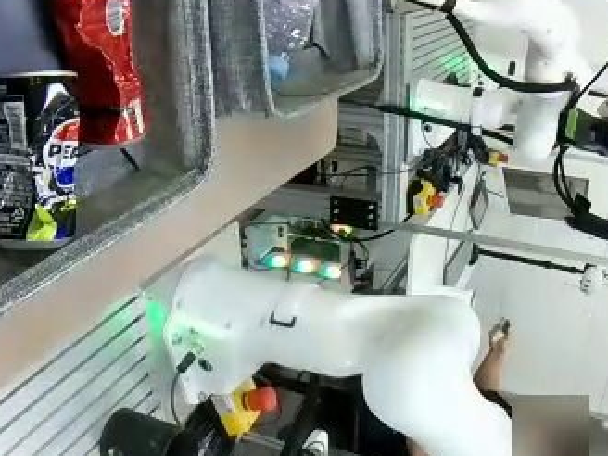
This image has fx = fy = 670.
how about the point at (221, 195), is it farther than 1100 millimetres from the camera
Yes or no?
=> No
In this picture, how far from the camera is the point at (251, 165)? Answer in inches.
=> About 29.5 inches.
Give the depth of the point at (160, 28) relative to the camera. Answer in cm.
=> 48.9 centimetres, roughly.
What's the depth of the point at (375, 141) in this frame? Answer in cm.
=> I'd say 197.1 centimetres.
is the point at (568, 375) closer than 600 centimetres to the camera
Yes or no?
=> Yes
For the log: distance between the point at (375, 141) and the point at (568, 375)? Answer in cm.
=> About 278.1 centimetres.
